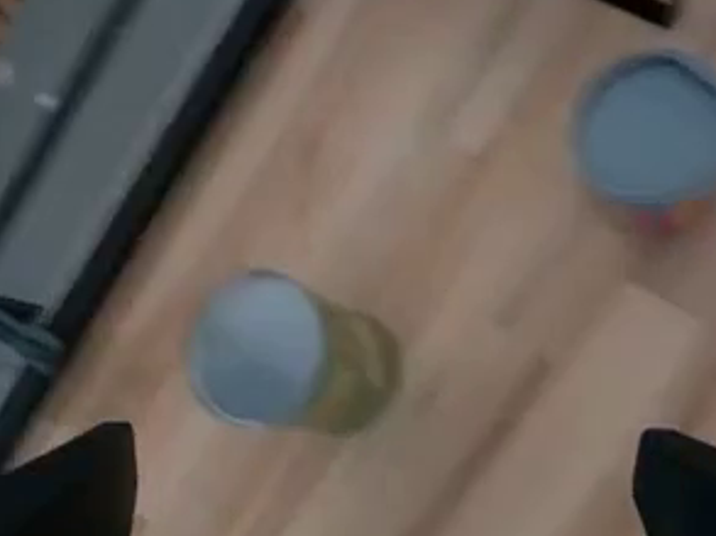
<question>Across, is the yellow-green can bigger than 20mm? True or false?</question>
<answer>true</answer>
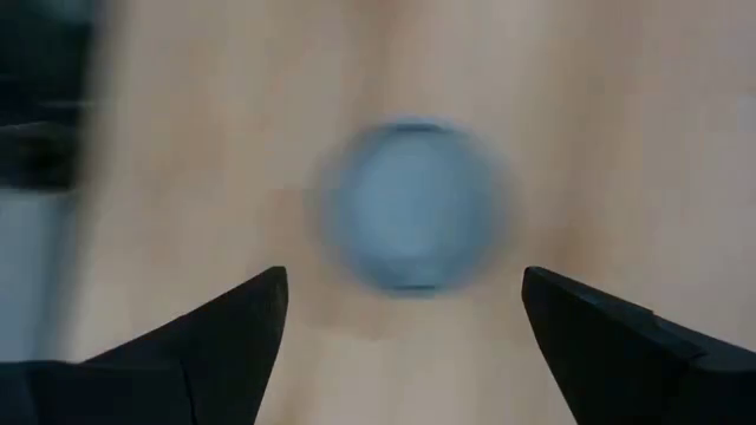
<question>Across, is the green can bigger than 44mm? True or false?</question>
<answer>true</answer>
